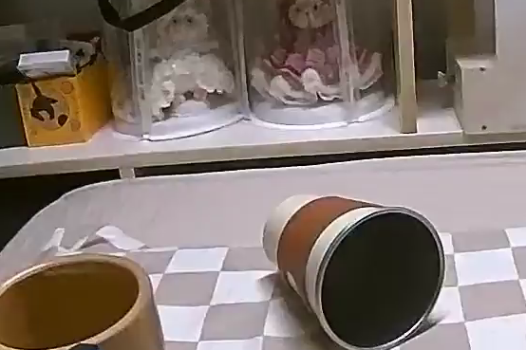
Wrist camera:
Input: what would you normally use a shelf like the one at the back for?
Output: Storing or displaying things
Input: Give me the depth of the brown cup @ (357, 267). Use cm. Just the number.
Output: 39.8
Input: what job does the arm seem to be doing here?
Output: Possibly handling cups on a table
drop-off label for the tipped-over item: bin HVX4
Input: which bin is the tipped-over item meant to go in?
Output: It goes in bin HVX4.
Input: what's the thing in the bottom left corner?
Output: It's a tan, round, open-topped container that looks like a cup.
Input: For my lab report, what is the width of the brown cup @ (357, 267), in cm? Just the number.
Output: 8.4
